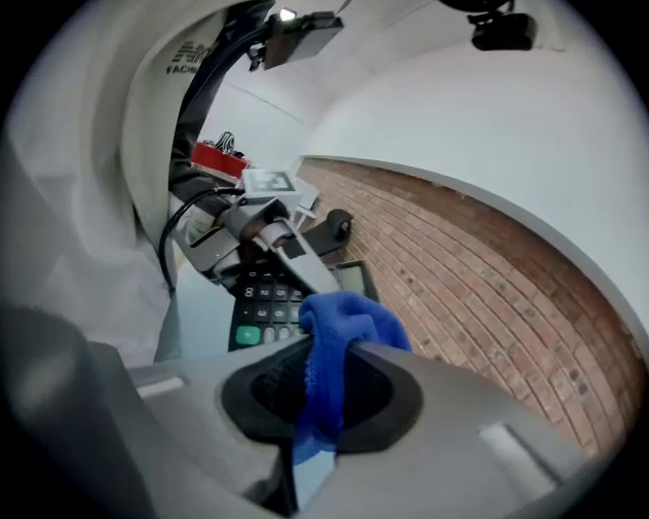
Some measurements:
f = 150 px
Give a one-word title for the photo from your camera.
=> Gripper
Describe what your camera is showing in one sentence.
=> A gripper with a bright blue cloth at its jaws is next to a dark calculator, with a robot arm, a brick-patterned surface and white walls beyond.
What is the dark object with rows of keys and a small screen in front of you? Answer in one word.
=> Calculator
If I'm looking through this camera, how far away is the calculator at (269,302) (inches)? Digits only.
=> 5.3
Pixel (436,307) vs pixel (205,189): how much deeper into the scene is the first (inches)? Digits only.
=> 15.1
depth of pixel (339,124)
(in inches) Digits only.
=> 68.8
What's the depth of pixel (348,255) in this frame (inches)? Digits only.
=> 42.8
